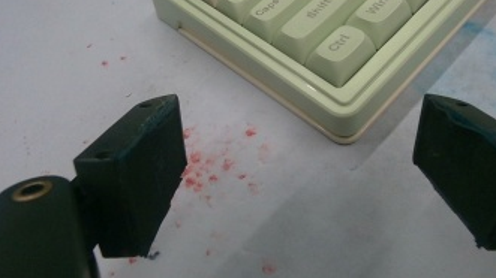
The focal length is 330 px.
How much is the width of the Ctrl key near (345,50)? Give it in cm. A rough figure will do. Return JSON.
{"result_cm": 2}
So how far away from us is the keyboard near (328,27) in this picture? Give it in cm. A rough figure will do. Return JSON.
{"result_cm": 13}
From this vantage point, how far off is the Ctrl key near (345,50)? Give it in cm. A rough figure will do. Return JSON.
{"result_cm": 12}
